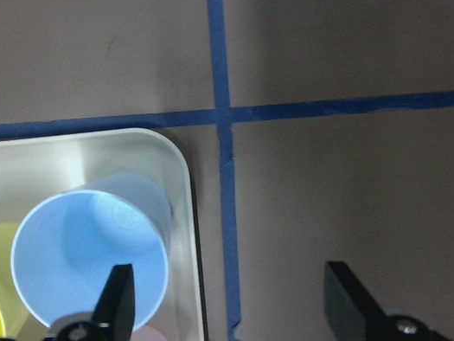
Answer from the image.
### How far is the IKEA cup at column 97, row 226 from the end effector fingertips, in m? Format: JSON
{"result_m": 0.13}

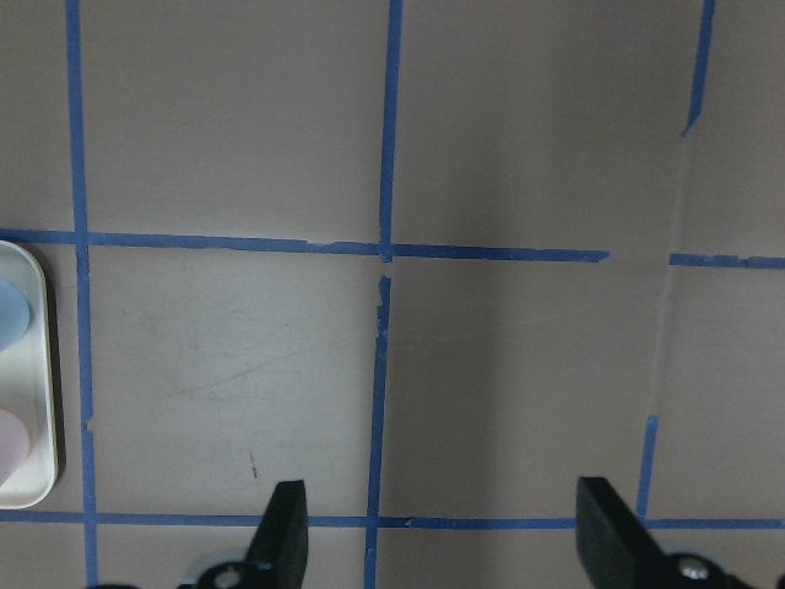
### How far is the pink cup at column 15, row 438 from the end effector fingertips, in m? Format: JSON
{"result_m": 0.43}

